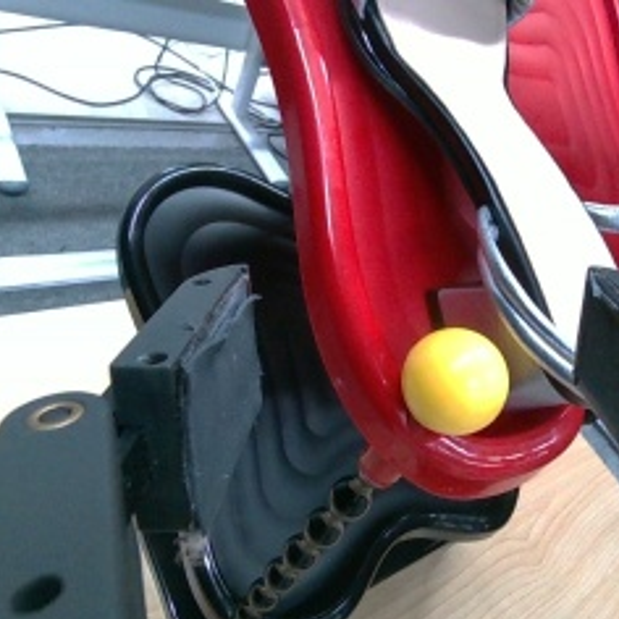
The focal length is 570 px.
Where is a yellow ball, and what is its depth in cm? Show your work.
Pixel: (455, 368)
Edges: (402, 381), (507, 381)
Apparent span = 507 − 402 = 105 px
Physical span ≈ 3.0 cm
Distance from the camera = focal length × physical span / apparent span = 570 × 3.0 / 105 = 16.3 cm
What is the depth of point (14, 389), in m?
0.45
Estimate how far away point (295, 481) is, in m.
0.38
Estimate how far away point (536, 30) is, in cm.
29.9
